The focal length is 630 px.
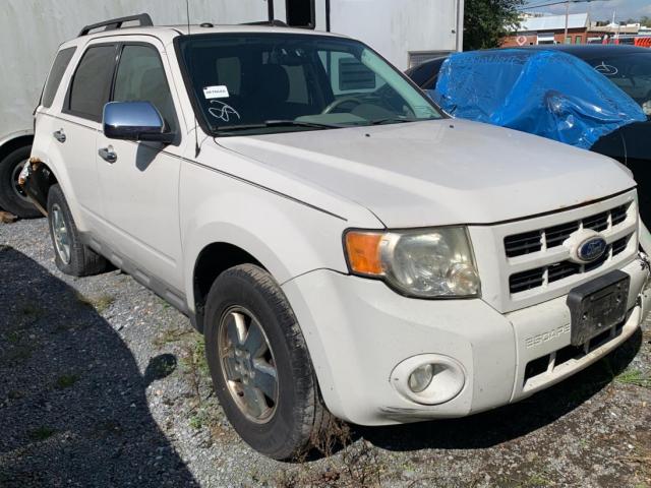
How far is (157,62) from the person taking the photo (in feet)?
11.5

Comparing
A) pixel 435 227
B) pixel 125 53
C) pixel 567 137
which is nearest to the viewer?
pixel 435 227

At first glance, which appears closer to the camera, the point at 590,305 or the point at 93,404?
the point at 590,305

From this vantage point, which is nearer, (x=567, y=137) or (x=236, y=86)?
(x=236, y=86)

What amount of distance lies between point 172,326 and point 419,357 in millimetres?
2404

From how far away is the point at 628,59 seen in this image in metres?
5.54

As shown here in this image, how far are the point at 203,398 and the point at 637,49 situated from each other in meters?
5.02

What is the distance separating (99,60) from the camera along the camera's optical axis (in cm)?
432

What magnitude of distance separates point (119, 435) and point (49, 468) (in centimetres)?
33

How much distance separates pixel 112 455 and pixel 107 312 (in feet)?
5.78

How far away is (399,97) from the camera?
3887 millimetres

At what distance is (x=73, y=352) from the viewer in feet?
12.9

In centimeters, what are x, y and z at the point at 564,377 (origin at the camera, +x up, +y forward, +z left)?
(-53, 252, -95)

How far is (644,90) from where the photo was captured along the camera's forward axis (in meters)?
5.27

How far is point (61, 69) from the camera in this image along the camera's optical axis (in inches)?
194

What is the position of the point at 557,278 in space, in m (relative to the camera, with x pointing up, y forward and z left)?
(-0.13, 2.47, -0.91)

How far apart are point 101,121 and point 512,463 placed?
3.11 m

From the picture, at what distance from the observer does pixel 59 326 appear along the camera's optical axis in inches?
169

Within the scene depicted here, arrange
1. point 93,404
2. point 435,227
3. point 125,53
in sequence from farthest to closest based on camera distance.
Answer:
point 125,53
point 93,404
point 435,227

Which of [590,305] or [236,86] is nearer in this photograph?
[590,305]

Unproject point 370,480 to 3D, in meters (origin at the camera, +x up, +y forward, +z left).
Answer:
(-0.99, 2.65, -0.19)

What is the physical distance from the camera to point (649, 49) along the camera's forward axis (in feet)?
19.2

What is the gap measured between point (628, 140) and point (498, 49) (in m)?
1.93
